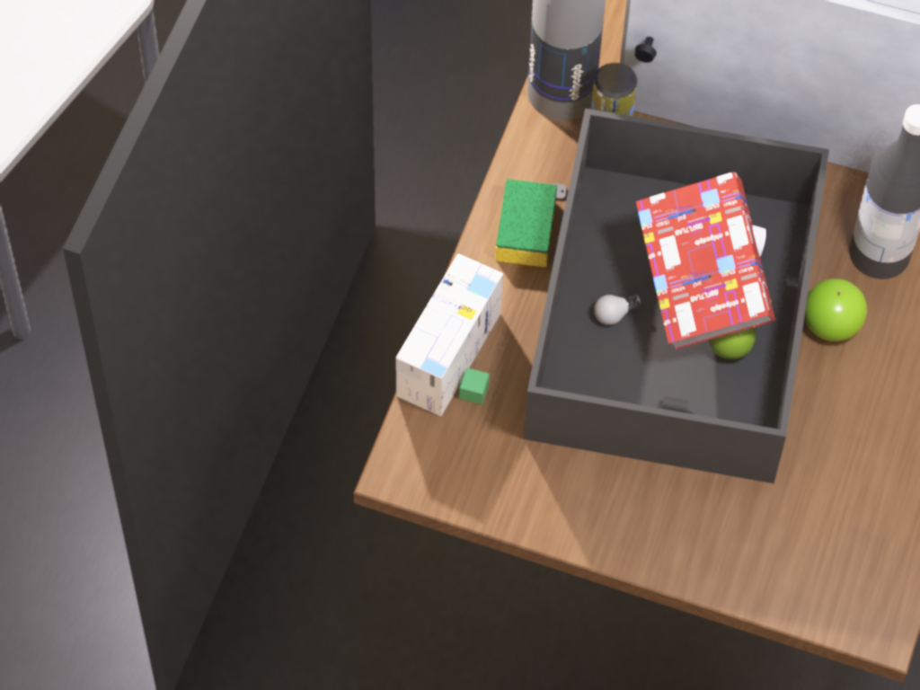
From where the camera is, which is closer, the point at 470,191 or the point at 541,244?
the point at 541,244

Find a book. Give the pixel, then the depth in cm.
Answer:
[705,260], 325.0 cm

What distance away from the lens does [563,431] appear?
3.24m

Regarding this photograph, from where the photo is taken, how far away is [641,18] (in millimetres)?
3337

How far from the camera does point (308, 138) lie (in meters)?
3.80

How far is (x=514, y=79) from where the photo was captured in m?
4.58

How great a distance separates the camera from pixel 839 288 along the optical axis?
10.842 ft

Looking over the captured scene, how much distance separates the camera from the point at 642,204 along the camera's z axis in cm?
329.1

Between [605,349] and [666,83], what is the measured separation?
356 millimetres

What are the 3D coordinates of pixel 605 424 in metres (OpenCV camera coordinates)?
(0.169, 0.092, 3.205)

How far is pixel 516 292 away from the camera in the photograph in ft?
11.07

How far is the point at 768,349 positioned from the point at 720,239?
17.1 centimetres

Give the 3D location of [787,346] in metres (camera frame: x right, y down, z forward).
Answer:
(0.396, 0.002, 3.340)

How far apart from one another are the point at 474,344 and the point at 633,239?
263 millimetres

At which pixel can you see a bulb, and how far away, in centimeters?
(614, 308), 332.4 centimeters

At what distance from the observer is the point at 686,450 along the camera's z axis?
3222 millimetres

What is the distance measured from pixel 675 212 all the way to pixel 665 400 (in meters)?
0.22

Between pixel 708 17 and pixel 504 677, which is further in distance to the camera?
pixel 504 677

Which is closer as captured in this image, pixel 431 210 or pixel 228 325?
pixel 228 325
